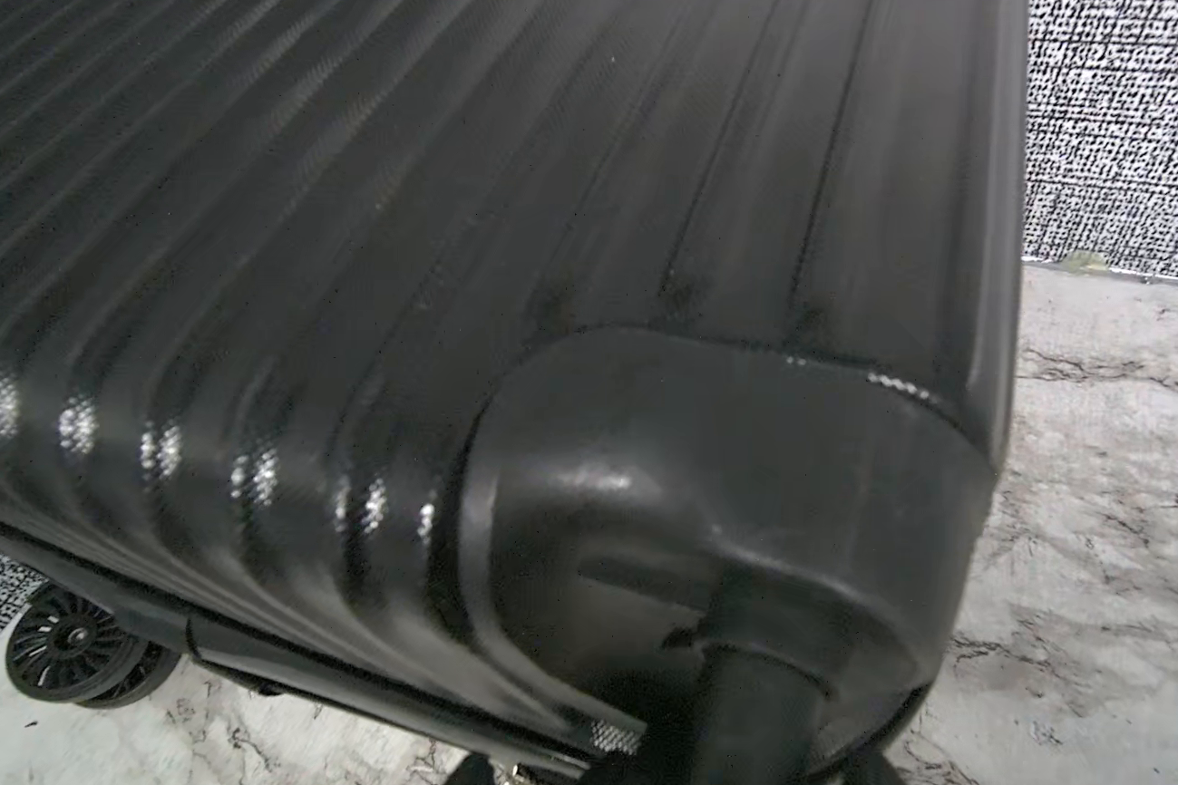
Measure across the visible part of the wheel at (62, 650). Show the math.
True size ≈ 5.5 cm
Edge pixels: (16, 624), (120, 683)
Size in the image = √((120 - 16)² + (683 - 624)²) = 120 px
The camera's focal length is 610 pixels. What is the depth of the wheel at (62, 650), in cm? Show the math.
Distance = focal length × true size / size in the image = 610 × 5.5 / 120 = 28.0 cm
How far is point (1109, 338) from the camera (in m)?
0.34
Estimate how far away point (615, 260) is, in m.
0.09
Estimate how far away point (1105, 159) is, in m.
0.35
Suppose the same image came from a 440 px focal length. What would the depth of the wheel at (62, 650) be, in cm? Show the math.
Distance = focal length × true size / size in the image = 440 × 5.5 / 120 = 20.2 cm
